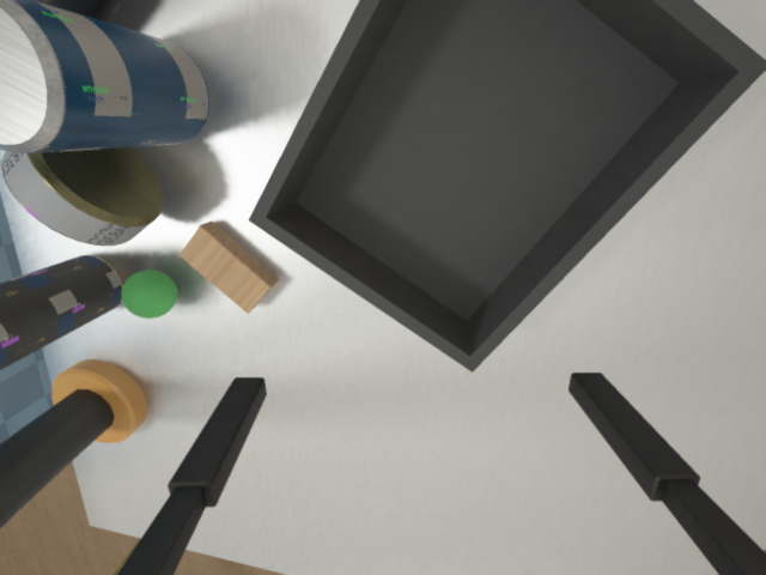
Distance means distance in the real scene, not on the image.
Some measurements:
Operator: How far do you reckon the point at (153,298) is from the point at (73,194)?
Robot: 10 centimeters
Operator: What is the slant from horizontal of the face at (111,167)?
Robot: 90 deg
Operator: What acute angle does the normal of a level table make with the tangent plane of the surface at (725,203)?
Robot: 90 deg
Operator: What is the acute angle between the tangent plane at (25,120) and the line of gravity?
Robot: 90 deg
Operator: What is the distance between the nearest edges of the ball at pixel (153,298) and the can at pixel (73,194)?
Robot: 3 centimeters
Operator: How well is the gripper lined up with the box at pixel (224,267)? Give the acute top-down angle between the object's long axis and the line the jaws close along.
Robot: 43 deg
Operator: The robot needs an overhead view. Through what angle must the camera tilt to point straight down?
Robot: 24 deg
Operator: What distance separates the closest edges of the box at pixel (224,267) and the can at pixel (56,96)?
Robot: 6 centimeters
